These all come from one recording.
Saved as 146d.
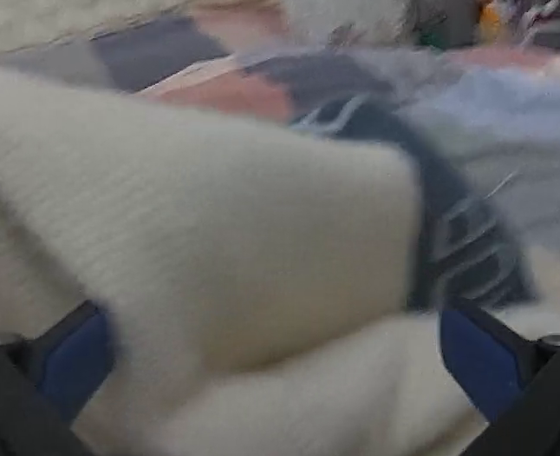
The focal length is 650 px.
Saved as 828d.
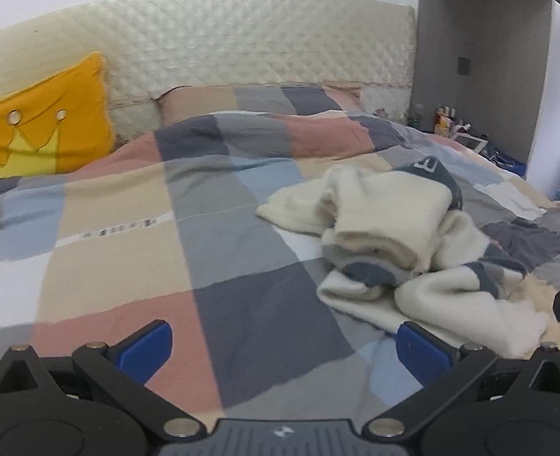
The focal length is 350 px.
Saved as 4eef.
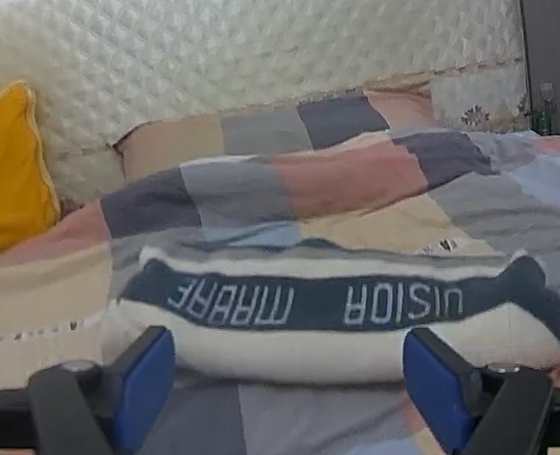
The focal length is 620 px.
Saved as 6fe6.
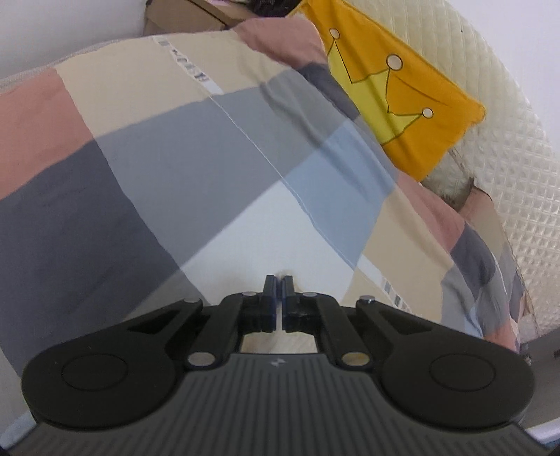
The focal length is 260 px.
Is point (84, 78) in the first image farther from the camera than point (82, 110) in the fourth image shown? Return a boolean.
true
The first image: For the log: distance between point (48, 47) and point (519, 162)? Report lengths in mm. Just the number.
689
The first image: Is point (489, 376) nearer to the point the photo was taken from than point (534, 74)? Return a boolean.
true
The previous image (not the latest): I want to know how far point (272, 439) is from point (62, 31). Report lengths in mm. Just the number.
1098
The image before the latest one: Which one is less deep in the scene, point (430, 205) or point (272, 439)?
point (272, 439)
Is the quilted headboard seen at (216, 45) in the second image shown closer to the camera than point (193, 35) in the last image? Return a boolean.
false
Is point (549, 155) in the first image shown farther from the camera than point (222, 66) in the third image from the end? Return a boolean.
false
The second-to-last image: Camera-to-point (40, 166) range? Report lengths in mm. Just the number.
1270
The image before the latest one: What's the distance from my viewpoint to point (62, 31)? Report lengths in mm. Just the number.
1292
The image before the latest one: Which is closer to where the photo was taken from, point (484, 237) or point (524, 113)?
point (484, 237)
